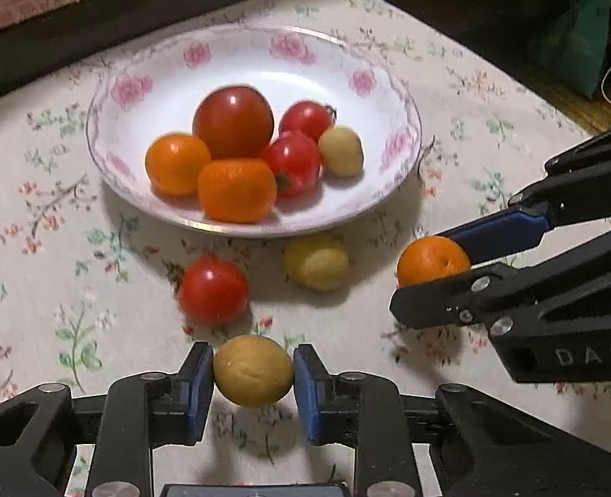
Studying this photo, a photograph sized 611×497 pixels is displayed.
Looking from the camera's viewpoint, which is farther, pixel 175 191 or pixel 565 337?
pixel 175 191

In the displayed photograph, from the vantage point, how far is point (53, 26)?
270 millimetres

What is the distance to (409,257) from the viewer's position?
0.19m

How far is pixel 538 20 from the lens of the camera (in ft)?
2.77

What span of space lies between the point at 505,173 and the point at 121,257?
0.767 feet

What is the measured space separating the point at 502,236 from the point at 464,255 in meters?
0.02

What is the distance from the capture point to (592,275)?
11.4cm

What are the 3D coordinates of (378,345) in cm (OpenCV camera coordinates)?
(3.3, 4.3, 20.1)

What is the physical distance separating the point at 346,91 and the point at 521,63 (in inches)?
35.47

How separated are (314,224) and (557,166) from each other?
0.11 m

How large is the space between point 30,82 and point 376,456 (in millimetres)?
342

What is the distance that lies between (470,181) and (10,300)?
0.864ft

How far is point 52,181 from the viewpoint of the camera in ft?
0.78

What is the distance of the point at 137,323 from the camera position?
0.637ft

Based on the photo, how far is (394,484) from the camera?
0.06 m

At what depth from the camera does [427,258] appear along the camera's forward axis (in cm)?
18.1

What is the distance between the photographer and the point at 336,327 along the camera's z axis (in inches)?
8.06

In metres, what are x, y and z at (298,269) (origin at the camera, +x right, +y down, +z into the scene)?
(-0.003, 0.009, 0.201)

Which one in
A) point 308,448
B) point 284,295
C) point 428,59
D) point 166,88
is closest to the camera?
point 308,448

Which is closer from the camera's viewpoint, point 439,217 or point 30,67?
point 439,217

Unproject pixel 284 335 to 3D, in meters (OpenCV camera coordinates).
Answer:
(-0.009, 0.038, 0.199)

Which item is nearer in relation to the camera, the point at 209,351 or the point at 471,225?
the point at 209,351

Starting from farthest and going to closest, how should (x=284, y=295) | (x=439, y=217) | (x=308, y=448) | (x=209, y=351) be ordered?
1. (x=439, y=217)
2. (x=284, y=295)
3. (x=308, y=448)
4. (x=209, y=351)
